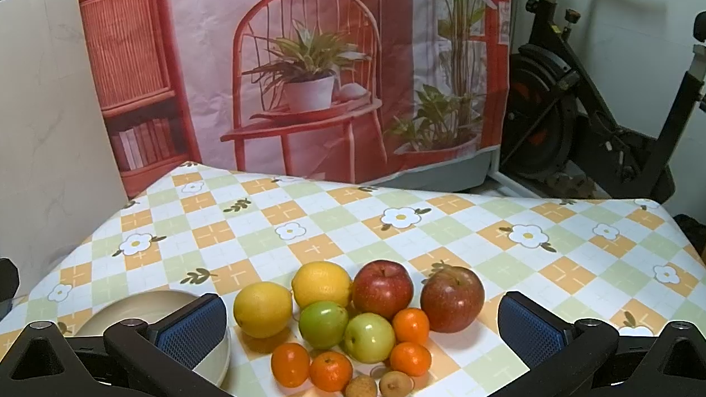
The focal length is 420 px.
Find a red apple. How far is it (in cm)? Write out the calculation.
Location: (382, 285)
Edges: (353, 281), (412, 295)
Size in pixels = sqrt((412 - 353)^2 + (295 - 281)^2) = 61 px
Physical size: about 6.0 cm
Depth = focal length * physical size / size in pixels = 420 * 6.0 / 61 = 41.3 cm
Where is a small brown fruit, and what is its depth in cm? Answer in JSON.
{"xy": [360, 391], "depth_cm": 32.5}
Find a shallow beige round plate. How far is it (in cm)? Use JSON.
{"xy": [148, 305], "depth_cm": 42.5}
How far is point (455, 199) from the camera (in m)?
0.63
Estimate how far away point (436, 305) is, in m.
0.38
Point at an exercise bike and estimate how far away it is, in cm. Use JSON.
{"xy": [548, 135], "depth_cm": 138.4}
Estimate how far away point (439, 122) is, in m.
1.32
